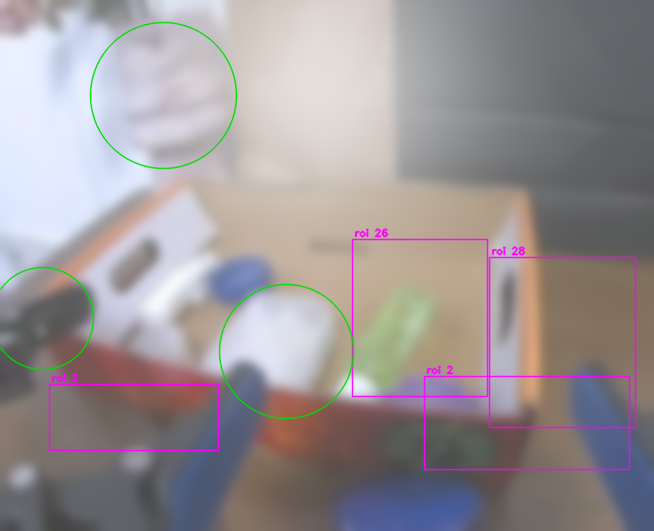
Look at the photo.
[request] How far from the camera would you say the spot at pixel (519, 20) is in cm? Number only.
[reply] 28.4
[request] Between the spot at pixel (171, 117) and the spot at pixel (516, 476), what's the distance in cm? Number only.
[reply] 45.5
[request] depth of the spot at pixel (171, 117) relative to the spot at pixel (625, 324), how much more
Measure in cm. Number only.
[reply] 17.3
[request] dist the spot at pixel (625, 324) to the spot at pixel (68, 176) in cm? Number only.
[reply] 90.2
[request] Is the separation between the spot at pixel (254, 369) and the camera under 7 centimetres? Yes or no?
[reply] No
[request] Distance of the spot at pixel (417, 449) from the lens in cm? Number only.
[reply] 19.0
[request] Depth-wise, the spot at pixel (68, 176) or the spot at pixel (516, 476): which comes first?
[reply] spot at pixel (516, 476)
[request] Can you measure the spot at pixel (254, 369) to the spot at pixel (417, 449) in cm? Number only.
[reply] 11.5
